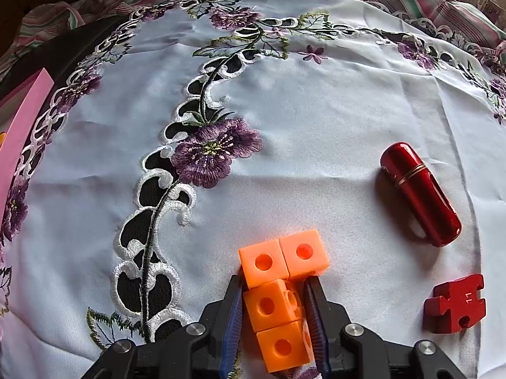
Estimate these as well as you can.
- Could you tell me whether the orange cube block at pixel column 305, row 256 would fit into a gap 0.04 m wide? Yes or no?
- yes
- Guess how far the red metal cylinder is from the lens.
- ~0.141 m
- Estimate the camera's range to the cloth at pixel column 139, row 189.
- ~0.143 m
